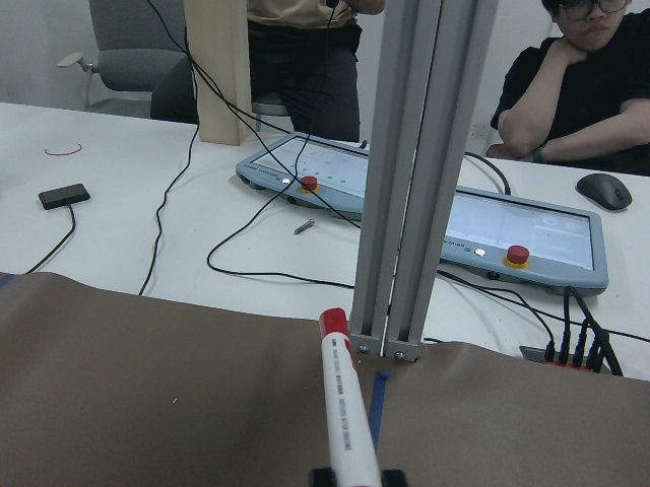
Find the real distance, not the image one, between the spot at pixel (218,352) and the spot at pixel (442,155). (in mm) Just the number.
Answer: 261
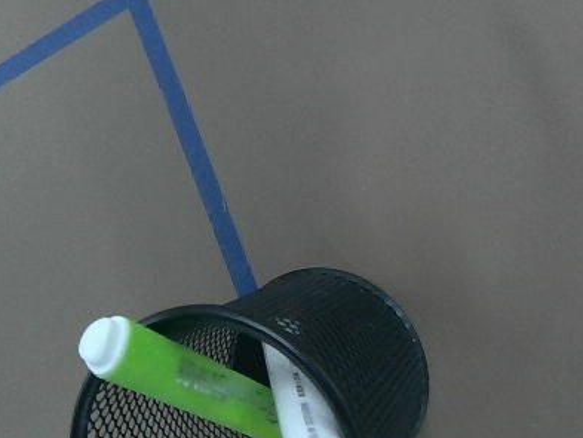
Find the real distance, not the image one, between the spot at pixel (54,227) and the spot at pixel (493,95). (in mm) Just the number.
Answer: 205
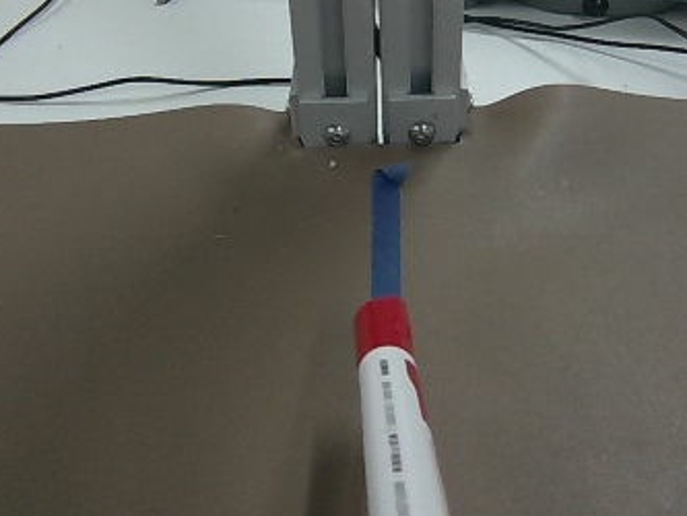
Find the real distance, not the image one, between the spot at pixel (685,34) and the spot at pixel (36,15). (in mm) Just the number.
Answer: 460
